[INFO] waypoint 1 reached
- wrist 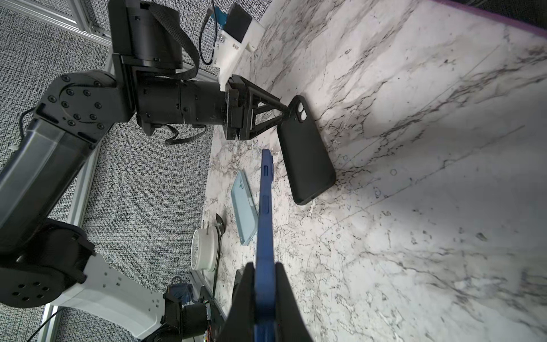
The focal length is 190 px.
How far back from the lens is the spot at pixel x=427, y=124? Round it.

0.15 metres

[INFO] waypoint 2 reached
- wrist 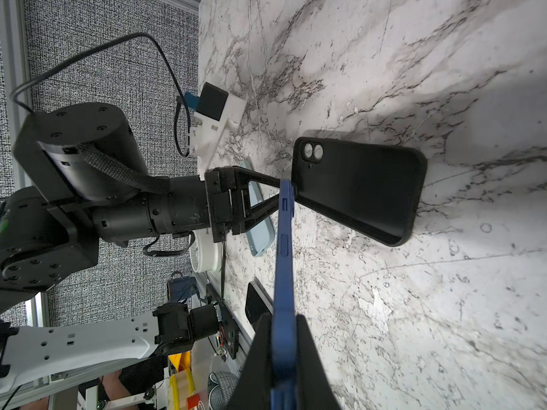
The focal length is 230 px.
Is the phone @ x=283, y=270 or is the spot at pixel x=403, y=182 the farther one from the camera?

the spot at pixel x=403, y=182

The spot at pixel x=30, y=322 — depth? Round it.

0.63 metres

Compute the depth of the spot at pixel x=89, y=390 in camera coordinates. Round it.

0.77 metres

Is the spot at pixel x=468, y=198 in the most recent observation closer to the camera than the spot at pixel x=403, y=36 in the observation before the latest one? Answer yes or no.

yes

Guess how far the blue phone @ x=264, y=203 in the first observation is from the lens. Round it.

0.11 metres

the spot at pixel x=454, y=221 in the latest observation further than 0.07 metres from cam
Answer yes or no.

yes

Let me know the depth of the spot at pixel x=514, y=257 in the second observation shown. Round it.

0.12 metres

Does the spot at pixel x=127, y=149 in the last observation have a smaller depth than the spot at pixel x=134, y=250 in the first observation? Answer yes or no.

yes

